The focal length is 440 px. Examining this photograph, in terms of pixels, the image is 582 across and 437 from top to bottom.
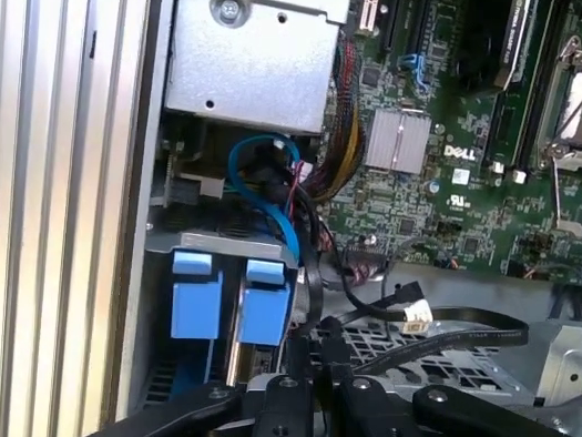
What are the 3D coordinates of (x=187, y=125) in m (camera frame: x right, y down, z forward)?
(-0.048, -0.043, 0.203)

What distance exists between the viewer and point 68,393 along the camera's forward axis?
0.35 metres

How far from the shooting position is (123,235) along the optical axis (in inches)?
13.34

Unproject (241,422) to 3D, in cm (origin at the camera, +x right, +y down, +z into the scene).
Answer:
(-1.2, 4.9, 10.5)

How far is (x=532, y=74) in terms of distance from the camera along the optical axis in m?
0.31

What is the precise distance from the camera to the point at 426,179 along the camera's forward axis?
0.34 m

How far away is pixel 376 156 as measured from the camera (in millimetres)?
325

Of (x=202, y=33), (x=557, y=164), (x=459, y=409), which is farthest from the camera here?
(x=557, y=164)

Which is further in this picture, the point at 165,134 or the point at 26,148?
the point at 26,148

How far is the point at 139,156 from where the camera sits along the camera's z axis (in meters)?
0.17

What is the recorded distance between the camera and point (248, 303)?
7.70 inches

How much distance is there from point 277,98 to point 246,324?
0.326ft

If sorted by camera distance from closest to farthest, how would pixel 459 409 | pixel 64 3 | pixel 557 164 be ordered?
pixel 459 409 → pixel 64 3 → pixel 557 164

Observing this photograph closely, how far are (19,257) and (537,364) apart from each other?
0.38 m

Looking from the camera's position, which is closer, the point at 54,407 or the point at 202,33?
the point at 202,33

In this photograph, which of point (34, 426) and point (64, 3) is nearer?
point (64, 3)

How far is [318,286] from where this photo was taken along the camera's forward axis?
23.9 centimetres

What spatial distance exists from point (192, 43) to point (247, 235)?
0.09 metres

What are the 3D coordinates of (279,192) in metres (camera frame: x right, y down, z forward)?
(-0.007, -0.015, 0.259)

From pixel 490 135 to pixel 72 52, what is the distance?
12.39 inches

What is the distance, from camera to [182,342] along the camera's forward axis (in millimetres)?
329

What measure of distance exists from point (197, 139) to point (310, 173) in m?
0.08

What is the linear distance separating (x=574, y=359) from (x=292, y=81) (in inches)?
10.56
